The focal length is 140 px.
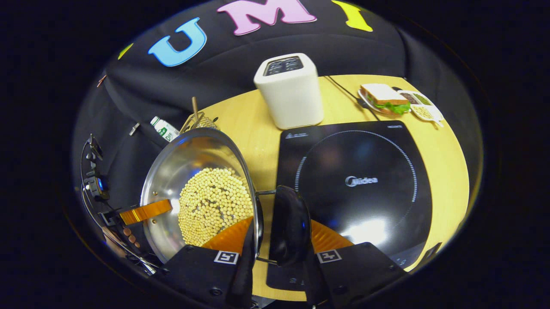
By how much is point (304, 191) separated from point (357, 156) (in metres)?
0.11

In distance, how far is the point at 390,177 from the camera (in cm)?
15.8

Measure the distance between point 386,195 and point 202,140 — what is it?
0.950 feet

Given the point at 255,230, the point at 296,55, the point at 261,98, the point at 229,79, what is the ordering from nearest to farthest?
the point at 255,230 → the point at 296,55 → the point at 261,98 → the point at 229,79

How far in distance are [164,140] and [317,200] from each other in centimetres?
101.7

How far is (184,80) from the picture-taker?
48.5 centimetres

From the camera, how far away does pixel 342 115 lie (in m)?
0.31

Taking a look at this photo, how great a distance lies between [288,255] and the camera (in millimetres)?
76

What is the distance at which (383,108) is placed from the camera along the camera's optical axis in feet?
0.81

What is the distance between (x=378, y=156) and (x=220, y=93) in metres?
0.74

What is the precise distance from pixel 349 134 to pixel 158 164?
1.204 ft

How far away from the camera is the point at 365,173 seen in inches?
7.06

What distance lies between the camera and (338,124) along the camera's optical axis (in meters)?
0.24

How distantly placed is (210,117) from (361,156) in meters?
0.59

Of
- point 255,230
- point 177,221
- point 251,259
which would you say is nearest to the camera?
point 251,259

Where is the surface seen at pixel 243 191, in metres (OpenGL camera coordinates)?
(-0.044, -0.053, -0.183)

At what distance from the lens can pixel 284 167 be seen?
23.8cm

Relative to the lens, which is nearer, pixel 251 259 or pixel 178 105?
pixel 251 259

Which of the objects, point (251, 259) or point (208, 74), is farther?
point (208, 74)

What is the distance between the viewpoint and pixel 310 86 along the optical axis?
22.1cm

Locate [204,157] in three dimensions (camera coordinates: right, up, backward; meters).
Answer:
(-0.118, 0.000, -0.210)

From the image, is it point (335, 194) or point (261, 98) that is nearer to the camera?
point (335, 194)

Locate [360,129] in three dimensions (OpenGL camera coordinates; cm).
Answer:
(16.1, 6.1, -22.1)
